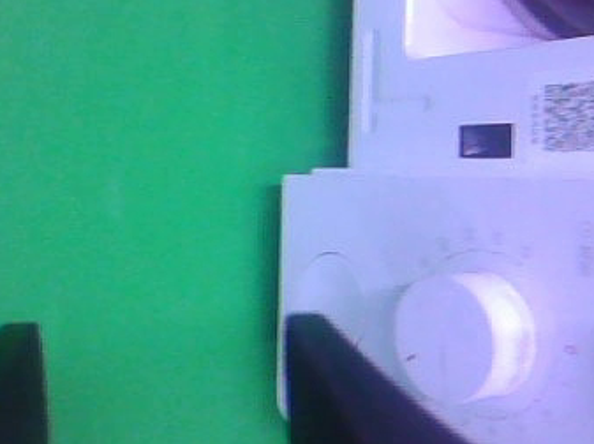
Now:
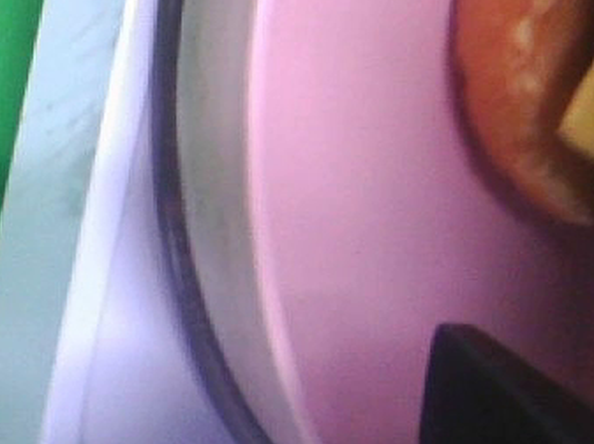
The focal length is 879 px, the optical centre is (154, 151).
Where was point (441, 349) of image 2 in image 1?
on the gripper
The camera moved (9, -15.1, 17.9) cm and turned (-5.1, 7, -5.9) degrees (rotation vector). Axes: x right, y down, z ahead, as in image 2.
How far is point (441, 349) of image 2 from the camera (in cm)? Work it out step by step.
Same point in image 1: it moves with the camera, so can't triangulate
Depth by eye ≈ 11.8 cm
